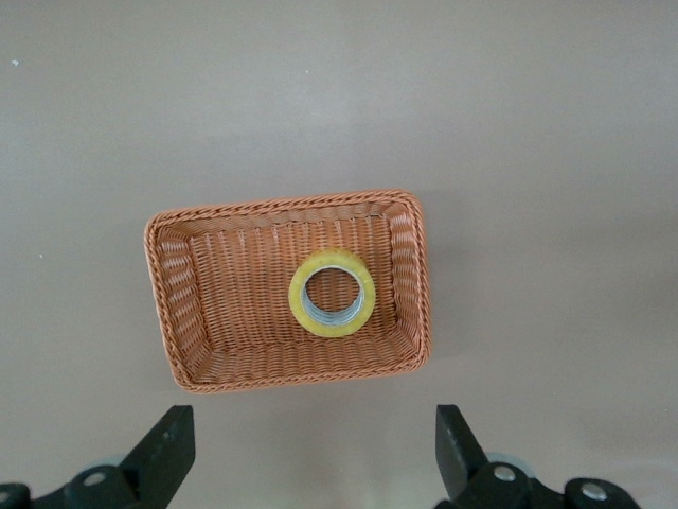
- Can you estimate how wide the brown basket @ 225,262 actually is?
- 0.240 m.
- Can you tell how far the brown basket @ 225,262 is from the camera?
- 0.563 m.
- Need the brown basket @ 225,262's length.
- 0.341 m.
